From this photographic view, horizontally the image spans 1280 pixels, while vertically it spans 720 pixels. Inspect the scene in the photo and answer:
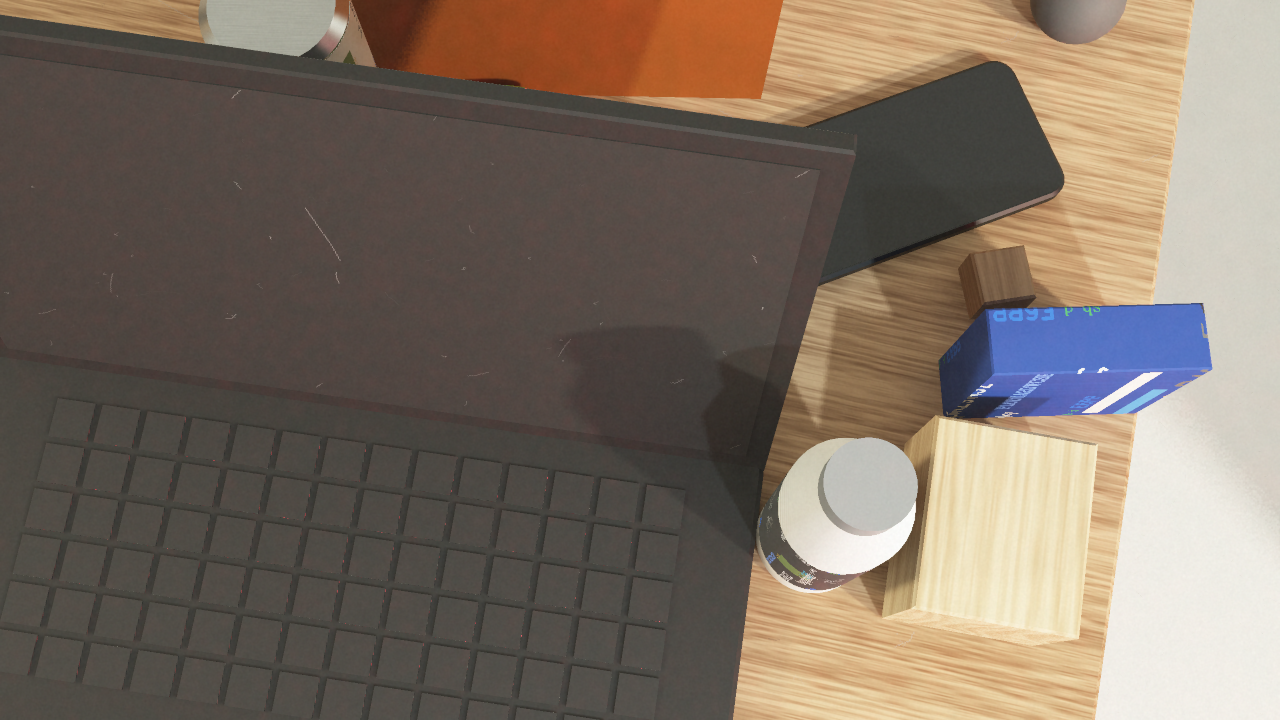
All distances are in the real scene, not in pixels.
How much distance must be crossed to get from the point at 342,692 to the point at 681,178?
0.259 metres

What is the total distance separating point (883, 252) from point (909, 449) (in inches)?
3.47

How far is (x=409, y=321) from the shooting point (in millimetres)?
500

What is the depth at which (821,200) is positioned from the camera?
1.350 ft

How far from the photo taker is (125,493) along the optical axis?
1.819 ft

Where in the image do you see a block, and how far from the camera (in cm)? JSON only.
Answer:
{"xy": [996, 280], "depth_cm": 56.9}

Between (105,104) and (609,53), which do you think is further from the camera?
(609,53)

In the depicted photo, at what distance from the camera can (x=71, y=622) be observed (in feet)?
1.773

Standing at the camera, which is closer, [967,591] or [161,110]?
[161,110]

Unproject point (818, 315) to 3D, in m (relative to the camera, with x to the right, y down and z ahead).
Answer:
(0.078, -0.019, 0.589)

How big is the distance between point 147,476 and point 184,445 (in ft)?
0.062

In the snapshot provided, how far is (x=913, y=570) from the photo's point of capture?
50.7 cm

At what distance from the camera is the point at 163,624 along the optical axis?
0.541 meters

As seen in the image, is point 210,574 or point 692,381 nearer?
point 692,381

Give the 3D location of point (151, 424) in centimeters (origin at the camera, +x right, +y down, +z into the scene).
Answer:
(-20.2, 2.7, 56.1)

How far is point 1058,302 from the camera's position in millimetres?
592

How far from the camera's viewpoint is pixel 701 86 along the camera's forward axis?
1.977ft

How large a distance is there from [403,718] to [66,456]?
176 mm

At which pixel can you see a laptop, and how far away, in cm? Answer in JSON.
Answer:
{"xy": [382, 386], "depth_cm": 54.4}
